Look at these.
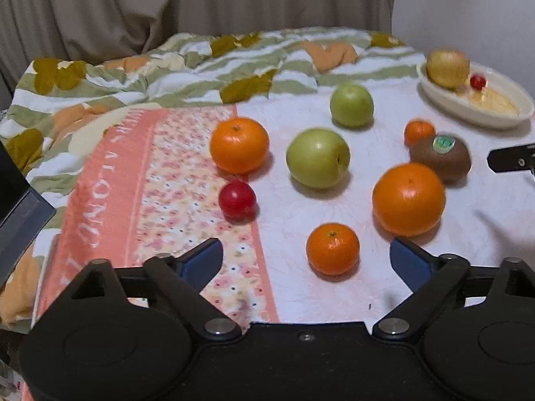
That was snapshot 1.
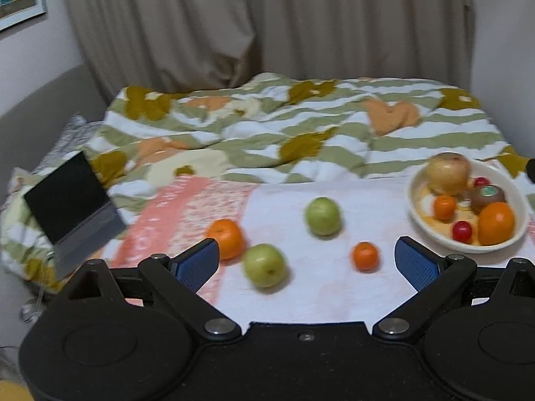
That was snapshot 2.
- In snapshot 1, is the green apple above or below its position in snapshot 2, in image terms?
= above
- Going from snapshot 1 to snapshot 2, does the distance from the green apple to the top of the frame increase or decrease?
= increase
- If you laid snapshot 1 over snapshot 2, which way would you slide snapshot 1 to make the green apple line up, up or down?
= down
